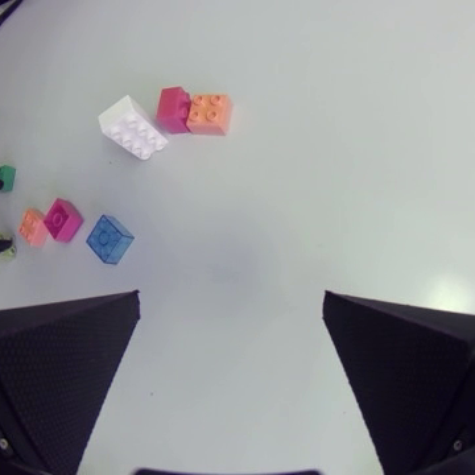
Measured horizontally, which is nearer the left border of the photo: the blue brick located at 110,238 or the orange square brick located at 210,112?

The blue brick

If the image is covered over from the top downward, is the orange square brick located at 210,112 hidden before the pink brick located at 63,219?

Yes

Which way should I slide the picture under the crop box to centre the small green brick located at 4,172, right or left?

Right

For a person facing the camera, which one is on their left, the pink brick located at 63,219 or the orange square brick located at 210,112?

The orange square brick

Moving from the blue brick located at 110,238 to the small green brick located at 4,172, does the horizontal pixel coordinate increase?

No

